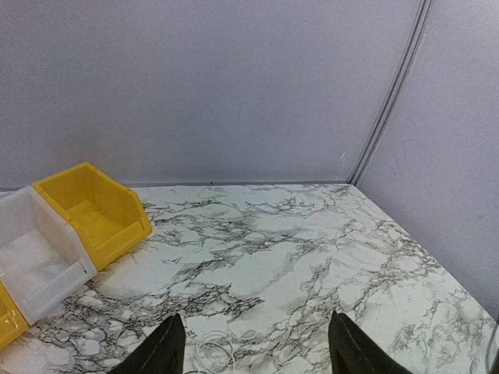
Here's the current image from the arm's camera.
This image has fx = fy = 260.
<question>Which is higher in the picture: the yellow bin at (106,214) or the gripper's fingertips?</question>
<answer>The yellow bin at (106,214) is higher in the picture.</answer>
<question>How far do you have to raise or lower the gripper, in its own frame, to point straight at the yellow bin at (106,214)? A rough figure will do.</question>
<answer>The gripper should go 12 cm down.</answer>
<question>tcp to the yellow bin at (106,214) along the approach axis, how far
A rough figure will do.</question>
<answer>30 cm or so.</answer>
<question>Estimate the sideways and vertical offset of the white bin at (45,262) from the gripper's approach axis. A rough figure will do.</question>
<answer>The gripper should go 31 cm to the left and 13 cm down.</answer>
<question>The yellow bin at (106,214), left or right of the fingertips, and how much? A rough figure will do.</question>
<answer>Should be 27 cm to the left.</answer>
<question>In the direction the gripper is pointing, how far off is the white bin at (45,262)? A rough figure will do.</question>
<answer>16 cm.</answer>
